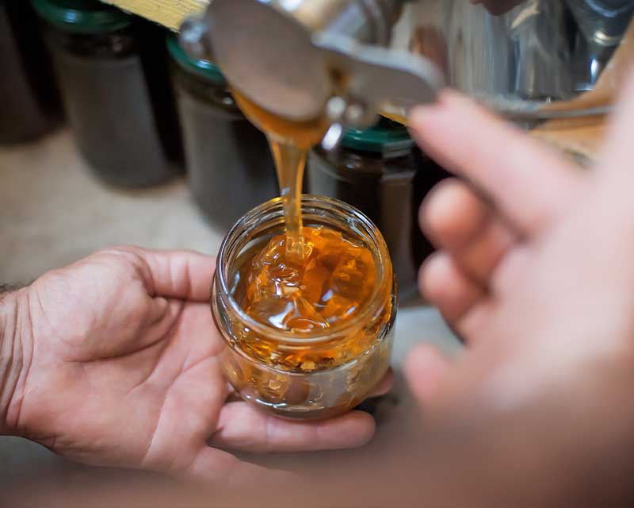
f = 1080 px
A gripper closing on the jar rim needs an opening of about 66 mm.
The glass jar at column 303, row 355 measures 65 mm across.
